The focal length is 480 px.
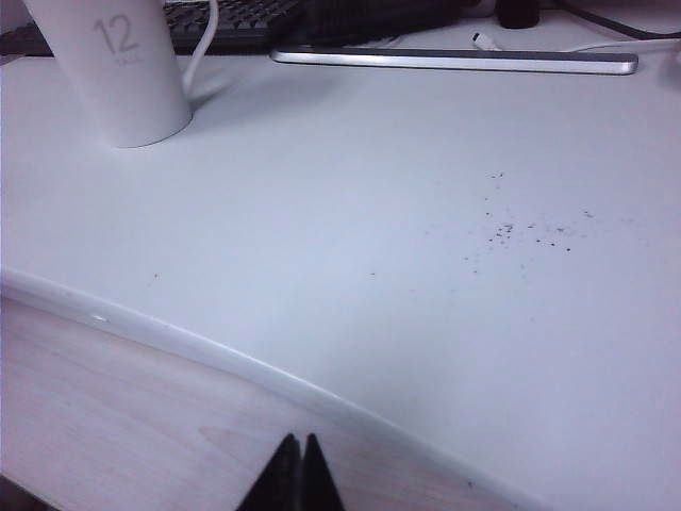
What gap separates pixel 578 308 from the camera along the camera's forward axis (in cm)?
18.9

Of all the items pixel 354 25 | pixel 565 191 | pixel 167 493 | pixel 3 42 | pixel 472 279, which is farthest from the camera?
pixel 3 42

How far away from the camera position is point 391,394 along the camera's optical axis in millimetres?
171

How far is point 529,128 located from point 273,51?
10.34 inches

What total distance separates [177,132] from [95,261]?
0.467ft

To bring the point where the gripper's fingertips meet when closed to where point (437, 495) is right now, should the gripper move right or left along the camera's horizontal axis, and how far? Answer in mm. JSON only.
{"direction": "right", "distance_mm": 37}

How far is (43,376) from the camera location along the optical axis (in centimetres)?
21.2

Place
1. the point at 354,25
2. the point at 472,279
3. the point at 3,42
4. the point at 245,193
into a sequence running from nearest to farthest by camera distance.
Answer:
the point at 472,279 < the point at 245,193 < the point at 354,25 < the point at 3,42

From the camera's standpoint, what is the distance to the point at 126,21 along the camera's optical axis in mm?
302

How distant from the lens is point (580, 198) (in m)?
0.239

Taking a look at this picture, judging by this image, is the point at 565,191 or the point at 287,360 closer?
the point at 287,360

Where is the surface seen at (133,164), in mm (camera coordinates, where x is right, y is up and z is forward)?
(-144, 60, 329)

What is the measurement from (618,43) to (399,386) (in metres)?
0.342

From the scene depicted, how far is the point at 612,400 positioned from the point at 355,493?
3.49 inches

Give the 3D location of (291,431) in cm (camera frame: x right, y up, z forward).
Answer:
(-2.0, -6.5, 17.6)

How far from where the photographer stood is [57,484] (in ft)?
0.564

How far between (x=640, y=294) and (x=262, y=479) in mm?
170

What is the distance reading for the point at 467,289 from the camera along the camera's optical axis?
204 mm

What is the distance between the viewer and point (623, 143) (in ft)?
0.890

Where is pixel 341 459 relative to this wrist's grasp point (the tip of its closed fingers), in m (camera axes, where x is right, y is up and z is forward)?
(0.007, -0.033, 0.069)

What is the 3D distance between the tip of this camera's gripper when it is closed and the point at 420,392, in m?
0.083

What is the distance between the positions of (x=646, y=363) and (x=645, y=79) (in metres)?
0.243

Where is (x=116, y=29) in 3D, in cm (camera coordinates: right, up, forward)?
(-14.3, 14.0, 30.2)

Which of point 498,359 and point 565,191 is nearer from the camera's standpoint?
point 498,359

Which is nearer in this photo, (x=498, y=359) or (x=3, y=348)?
(x=498, y=359)

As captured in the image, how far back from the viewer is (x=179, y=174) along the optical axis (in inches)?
12.21

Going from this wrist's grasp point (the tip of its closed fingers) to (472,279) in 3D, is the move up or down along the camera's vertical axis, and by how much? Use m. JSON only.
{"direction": "up", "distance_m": 0.026}
